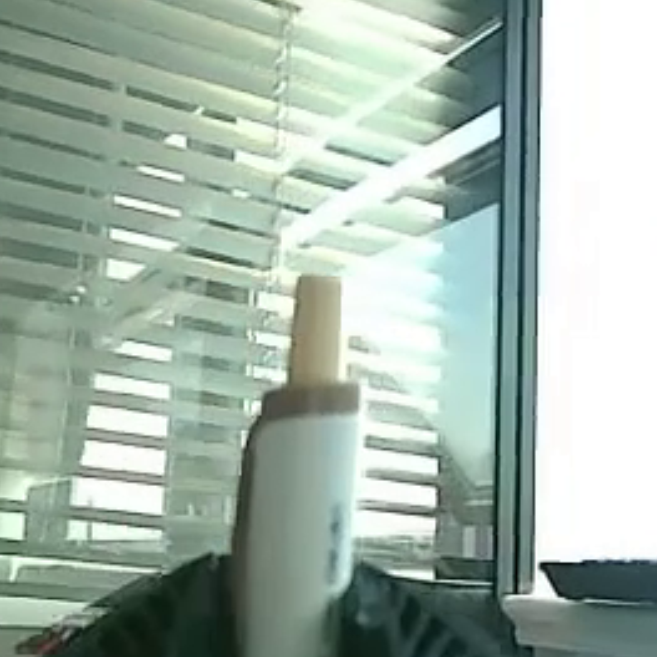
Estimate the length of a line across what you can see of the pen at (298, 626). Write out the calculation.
Real size ≈ 1.1 cm
Endpoints: (236, 622), (340, 629)
Size in pixels = √((340 − 236)² + (629 − 622)²) = 104 px
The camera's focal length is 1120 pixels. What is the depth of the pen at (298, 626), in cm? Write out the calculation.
Depth = focal length × real size / size in pixels = 1120 × 1.1 / 104 = 11.8 cm
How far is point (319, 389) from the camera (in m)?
0.115
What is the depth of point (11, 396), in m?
0.638
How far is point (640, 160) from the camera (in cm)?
83.3
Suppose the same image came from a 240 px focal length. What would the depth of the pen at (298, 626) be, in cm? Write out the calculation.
Depth = focal length × real size / size in pixels = 240 × 1.1 / 104 = 2.5 cm
